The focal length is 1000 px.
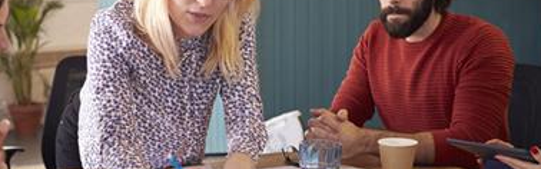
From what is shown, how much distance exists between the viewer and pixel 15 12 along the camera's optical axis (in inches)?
289

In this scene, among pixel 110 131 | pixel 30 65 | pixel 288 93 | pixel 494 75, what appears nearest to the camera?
pixel 110 131

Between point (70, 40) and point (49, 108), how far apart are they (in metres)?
4.73

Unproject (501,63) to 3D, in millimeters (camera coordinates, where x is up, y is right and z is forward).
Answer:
(64, 712, 3109)

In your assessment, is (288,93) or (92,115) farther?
(288,93)

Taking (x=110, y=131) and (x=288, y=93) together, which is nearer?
(x=110, y=131)

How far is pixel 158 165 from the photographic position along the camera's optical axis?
2552 mm

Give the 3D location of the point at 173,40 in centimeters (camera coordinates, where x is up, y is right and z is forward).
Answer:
(11, -24, 247)

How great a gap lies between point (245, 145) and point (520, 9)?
3.29m

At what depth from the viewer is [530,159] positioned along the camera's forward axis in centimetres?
212

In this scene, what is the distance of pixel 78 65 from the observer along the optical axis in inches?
134

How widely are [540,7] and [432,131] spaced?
8.87ft

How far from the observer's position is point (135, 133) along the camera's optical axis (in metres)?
2.43

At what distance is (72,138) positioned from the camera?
111 inches

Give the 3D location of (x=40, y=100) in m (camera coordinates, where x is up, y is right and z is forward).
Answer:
(-0.13, -1.85, 8.06)

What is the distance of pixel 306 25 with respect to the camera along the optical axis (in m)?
4.78

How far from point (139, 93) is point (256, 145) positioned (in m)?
0.32

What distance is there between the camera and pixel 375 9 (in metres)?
4.95

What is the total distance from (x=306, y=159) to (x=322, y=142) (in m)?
0.06

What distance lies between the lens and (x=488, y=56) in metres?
3.10

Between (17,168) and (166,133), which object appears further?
(17,168)

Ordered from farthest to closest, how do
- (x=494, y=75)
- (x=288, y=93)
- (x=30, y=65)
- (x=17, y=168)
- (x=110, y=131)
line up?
1. (x=30, y=65)
2. (x=17, y=168)
3. (x=288, y=93)
4. (x=494, y=75)
5. (x=110, y=131)

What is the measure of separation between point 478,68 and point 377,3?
1.90 metres
